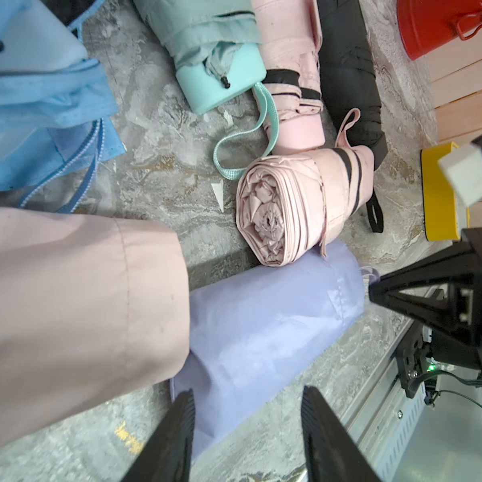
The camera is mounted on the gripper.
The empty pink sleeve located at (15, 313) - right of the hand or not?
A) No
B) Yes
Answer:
A
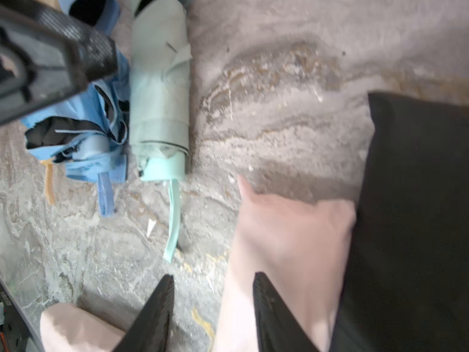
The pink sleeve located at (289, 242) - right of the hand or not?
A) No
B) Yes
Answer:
B
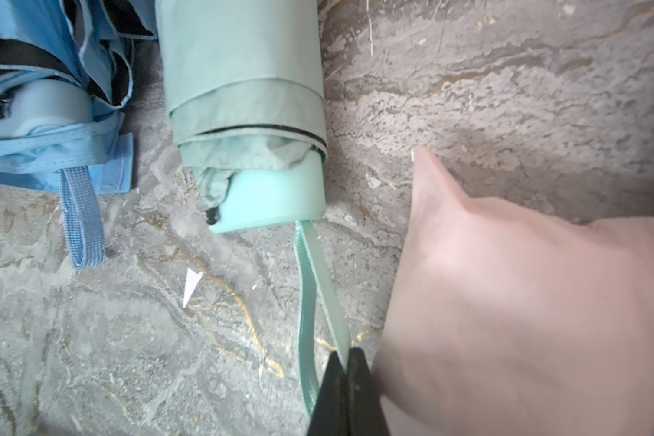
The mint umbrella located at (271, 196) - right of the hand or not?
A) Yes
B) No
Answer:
B
